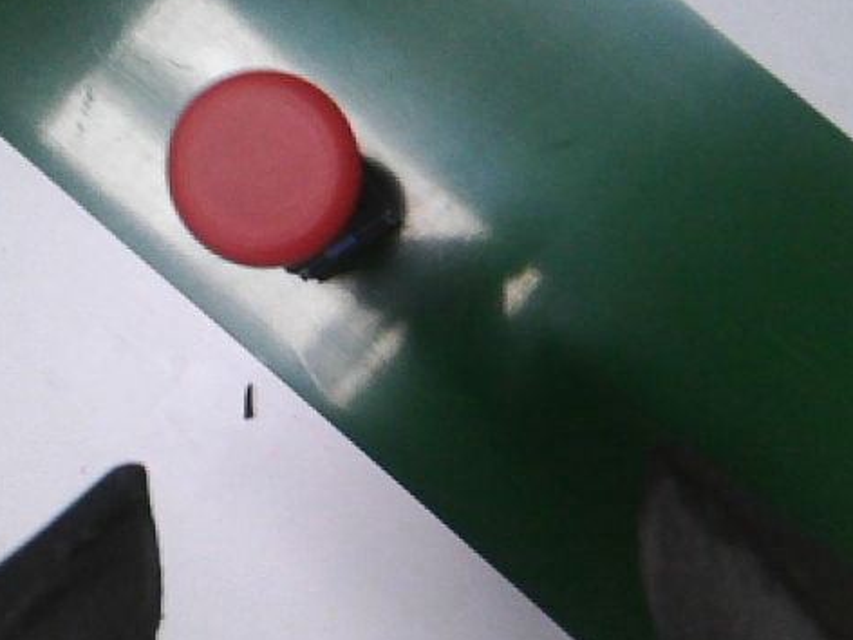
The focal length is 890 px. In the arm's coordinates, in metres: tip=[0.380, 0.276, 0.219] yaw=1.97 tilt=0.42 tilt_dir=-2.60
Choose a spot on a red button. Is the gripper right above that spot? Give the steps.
Red button: at (264, 167)
Where the gripper would land: (438, 422)
Gap right in the picture ≈ -0.023 m
Gap up in the picture ≈ 0.051 m
Picture right, in the arm's axes = (cos(yaw), sin(yaw)) = (cos(1.97), sin(1.97)) = (-0.389, 0.921)
Picture up, in the arm's axes = (-sin(yaw), cos(yaw)) = (-0.921, -0.389)
Move = gap right * picture right + gap up * picture up = -0.023 * (-0.389, 0.921) + 0.051 * (-0.921, -0.389) = (-0.038, -0.041) m
Goal = tip + move = (0.380, 0.276) + (-0.038, -0.041) = (0.342, 0.235) m
Length of the move = sqrt((-0.038)^2 + (-0.041)^2) = 0.056 m
Lined up (within 0.02 m)? 0.056 >= 0.02, so no
